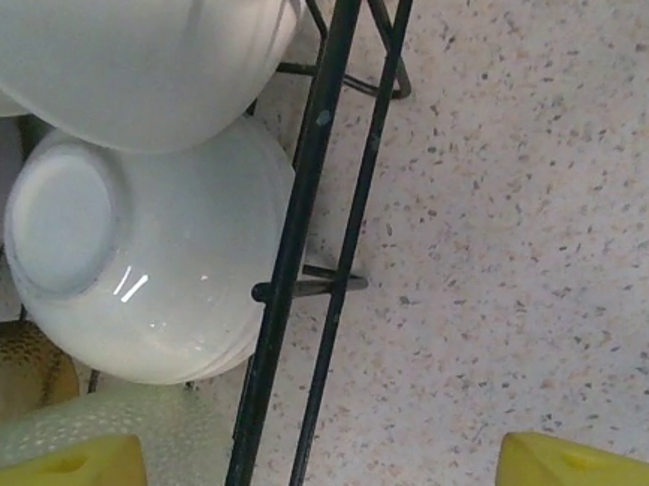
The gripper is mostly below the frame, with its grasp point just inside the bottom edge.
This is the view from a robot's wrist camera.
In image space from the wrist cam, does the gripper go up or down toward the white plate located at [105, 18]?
up
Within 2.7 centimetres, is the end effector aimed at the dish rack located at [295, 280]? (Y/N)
Y
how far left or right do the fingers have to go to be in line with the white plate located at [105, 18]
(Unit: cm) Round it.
left 4 centimetres
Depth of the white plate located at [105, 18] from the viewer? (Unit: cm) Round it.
about 12 centimetres
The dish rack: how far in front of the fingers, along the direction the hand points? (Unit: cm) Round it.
about 3 centimetres
